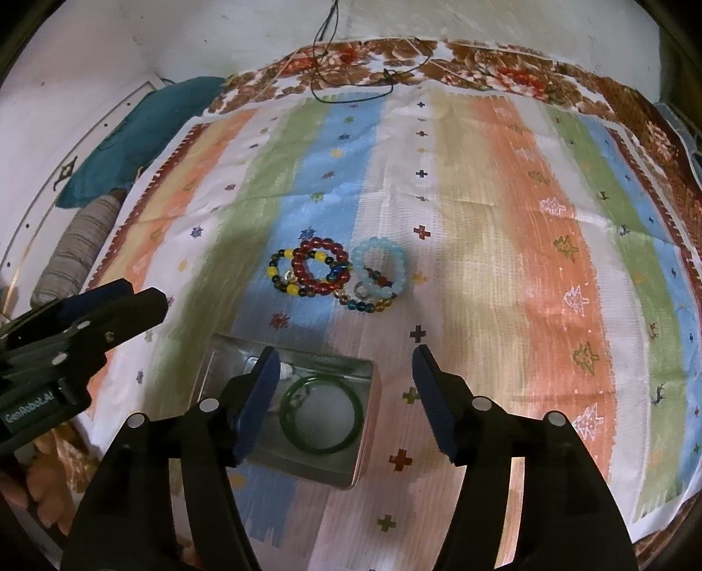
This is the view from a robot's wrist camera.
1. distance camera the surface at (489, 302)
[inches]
9.4
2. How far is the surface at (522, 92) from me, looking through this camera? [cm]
44.0
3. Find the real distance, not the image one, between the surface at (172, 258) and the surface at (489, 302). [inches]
17.1
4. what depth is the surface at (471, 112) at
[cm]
41.3
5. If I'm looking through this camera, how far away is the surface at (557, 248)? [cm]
25.0
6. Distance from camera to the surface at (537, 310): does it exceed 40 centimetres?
No.
